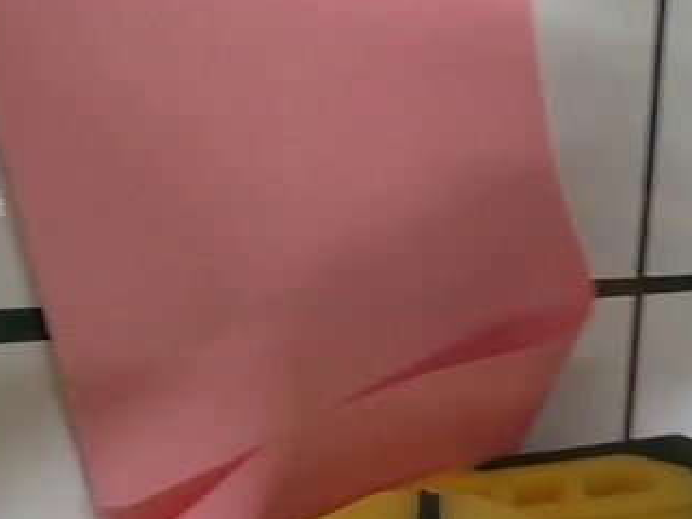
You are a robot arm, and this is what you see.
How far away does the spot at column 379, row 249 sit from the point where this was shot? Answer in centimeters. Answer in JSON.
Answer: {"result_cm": 13.6}
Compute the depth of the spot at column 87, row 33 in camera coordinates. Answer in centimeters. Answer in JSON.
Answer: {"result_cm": 10.5}
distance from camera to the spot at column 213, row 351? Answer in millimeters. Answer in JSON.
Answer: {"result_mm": 121}
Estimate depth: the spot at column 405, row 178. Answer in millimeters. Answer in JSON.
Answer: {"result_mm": 138}
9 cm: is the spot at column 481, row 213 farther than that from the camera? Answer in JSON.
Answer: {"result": true}
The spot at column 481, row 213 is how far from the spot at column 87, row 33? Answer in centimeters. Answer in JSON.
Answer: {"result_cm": 7.3}
